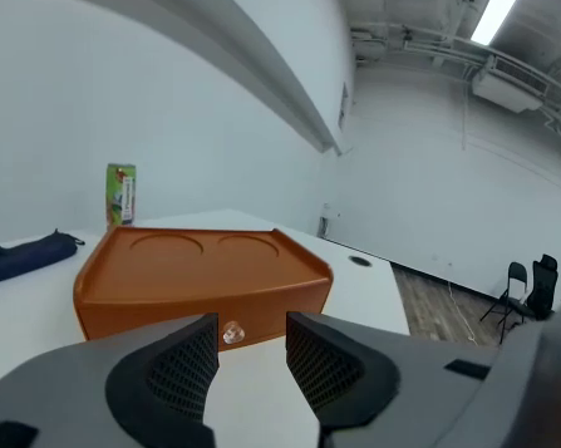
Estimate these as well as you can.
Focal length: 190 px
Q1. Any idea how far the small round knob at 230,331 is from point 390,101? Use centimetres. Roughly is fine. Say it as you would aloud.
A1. three hundred forty-four centimetres

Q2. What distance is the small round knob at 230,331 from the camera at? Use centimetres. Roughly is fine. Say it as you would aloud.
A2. fifteen centimetres

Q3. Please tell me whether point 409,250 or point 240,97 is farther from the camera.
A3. point 409,250

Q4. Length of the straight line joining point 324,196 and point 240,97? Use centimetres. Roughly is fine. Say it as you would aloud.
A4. two hundred seventeen centimetres

